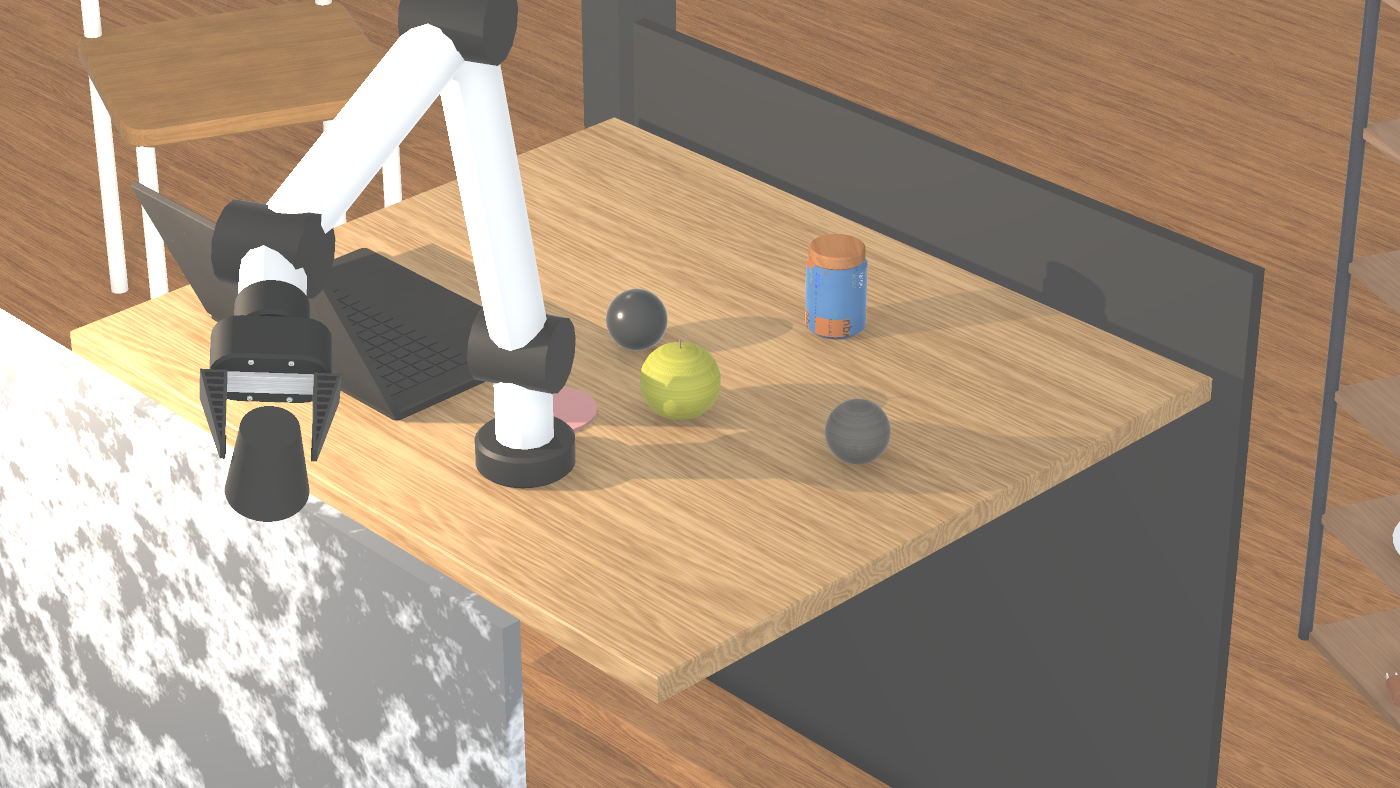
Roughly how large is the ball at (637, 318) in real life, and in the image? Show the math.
Physical span ≈ 6.5 cm
Opposite edges: (637, 289), (637, 350)
Span in the image = 350 - 289 = 61 px
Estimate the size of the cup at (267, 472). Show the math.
Physical span ≈ 9.7 cm
Opposite edges: (267, 406), (267, 521)
Span in the image = 521 - 406 = 115 px
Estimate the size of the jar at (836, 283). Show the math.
Physical span ≈ 11.3 cm
Opposite edges: (835, 339), (837, 234)
Span in the image = √((837 - 835)² + (339 - 234)²) = 105 px
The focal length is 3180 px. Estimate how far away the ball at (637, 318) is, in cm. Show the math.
Depth = focal length × physical span / span in the image = 3180 × 6.5 / 61 = 338.9 cm
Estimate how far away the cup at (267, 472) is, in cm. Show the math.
Depth = focal length × physical span / span in the image = 3180 × 9.7 / 115 = 268.2 cm
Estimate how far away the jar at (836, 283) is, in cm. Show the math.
Depth = focal length × physical span / span in the image = 3180 × 11.3 / 105 = 342.2 cm
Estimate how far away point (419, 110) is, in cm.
284.7
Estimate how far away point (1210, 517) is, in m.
3.511
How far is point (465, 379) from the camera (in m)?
3.352
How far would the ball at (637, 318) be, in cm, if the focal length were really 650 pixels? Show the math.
Depth = focal length × physical span / span in the image = 650 × 6.5 / 61 = 69.3 cm
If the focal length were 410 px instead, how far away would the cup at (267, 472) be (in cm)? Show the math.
Depth = focal length × physical span / span in the image = 410 × 9.7 / 115 = 34.6 cm
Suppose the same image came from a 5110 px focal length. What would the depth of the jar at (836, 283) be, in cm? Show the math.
Depth = focal length × physical span / span in the image = 5110 × 11.3 / 105 = 549.9 cm
